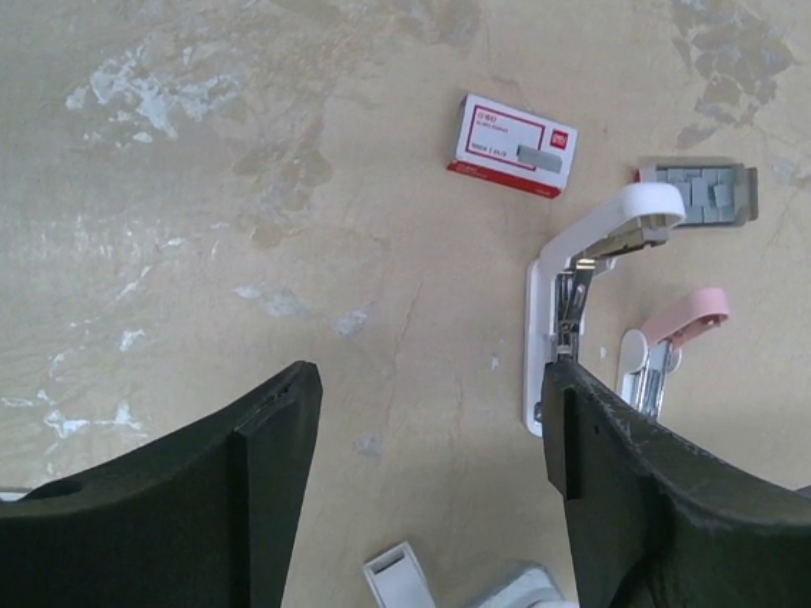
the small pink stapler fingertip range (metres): 0.249
